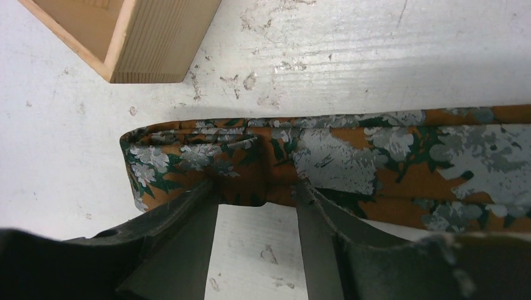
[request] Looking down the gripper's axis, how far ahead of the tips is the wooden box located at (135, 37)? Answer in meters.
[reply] 0.037 meters
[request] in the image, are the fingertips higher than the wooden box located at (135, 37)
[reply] no
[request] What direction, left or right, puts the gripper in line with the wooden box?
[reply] left
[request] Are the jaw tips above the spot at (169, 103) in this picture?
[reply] no
